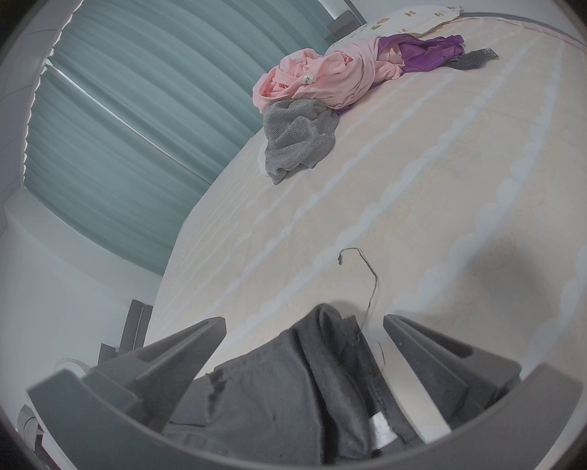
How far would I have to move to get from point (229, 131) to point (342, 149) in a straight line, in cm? 131.3 cm or so.
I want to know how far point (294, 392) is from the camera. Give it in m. The depth is 0.103 m.
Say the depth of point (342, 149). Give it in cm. It's about 22.9 cm away.
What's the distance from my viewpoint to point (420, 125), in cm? Maybe 14.7 cm.
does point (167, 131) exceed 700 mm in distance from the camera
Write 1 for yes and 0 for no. 1
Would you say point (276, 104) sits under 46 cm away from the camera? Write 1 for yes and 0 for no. 1
